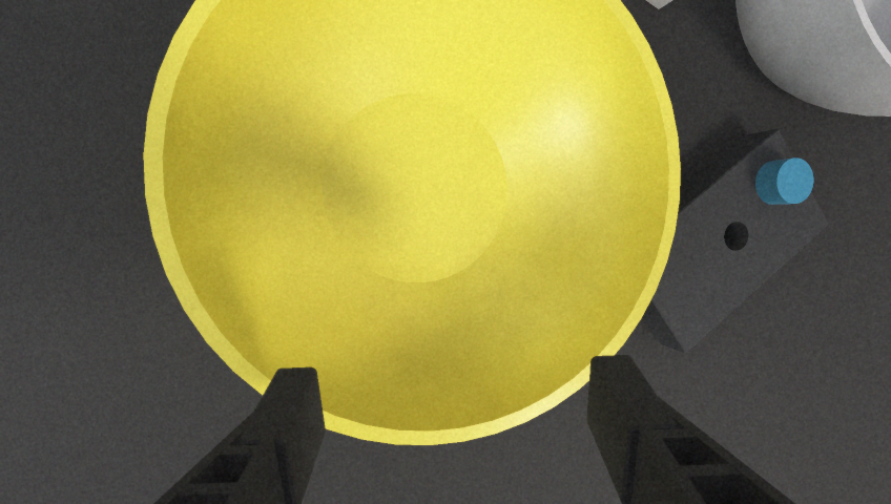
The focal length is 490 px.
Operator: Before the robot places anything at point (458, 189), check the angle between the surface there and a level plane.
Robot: roughly 0 deg
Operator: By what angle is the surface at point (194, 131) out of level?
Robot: roughly 63 deg
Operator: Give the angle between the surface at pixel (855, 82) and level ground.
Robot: roughly 87 deg
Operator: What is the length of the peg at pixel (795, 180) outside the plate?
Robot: roughly 1.0 centimeters
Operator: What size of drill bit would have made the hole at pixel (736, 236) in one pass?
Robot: roughly 1.2 centimeters
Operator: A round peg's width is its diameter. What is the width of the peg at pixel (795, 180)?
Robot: roughly 1.8 centimeters
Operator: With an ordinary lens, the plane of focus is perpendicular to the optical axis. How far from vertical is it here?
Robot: roughly 76 deg
